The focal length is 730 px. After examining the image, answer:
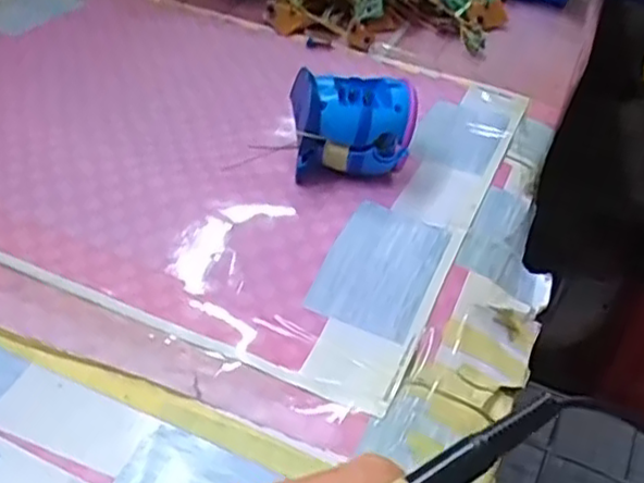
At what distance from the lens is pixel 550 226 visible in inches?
41.43

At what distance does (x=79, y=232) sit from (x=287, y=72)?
25.3 centimetres

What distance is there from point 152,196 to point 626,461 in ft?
2.42

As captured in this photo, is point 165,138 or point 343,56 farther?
point 343,56

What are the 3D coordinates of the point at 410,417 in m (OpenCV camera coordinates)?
(0.050, 0.099, 0.415)

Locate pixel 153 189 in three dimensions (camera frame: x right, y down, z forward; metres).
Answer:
(-0.119, -0.037, 0.517)

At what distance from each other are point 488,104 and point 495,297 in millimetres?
254

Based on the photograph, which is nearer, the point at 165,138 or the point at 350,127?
the point at 350,127

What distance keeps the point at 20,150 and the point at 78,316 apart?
0.16m

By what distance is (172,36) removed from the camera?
71.9 centimetres

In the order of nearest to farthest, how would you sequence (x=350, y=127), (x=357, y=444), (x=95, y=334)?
(x=357, y=444)
(x=95, y=334)
(x=350, y=127)

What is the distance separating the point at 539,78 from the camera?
26.50 inches

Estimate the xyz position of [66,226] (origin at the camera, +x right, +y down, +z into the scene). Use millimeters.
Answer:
(-174, -10, 501)

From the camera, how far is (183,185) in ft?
1.71

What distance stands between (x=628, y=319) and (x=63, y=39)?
0.95 meters

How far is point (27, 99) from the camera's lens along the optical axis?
1.934ft

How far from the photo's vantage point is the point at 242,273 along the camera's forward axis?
0.48 m

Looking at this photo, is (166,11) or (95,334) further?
(166,11)

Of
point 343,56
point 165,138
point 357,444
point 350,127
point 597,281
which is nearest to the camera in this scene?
point 357,444

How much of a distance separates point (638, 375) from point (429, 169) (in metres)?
0.92

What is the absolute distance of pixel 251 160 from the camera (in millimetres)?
556

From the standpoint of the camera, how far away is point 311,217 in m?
0.51

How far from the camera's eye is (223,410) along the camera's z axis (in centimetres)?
40.7
